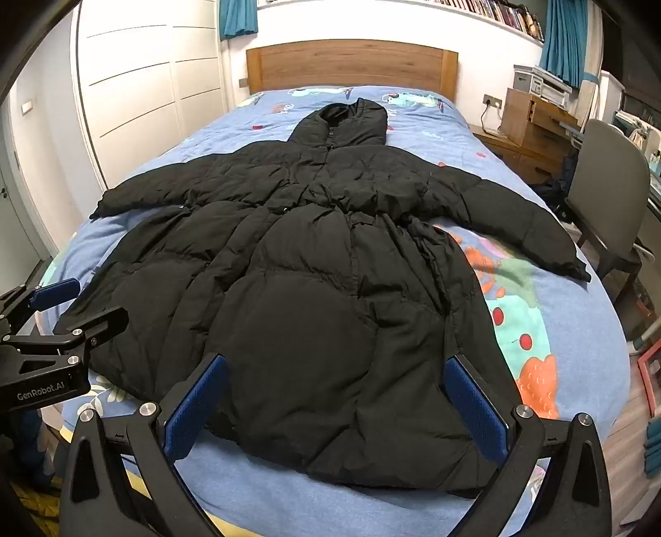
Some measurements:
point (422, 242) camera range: 30 centimeters
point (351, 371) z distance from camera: 21 centimeters
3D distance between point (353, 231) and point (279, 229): 9 centimeters
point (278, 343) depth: 21 centimeters
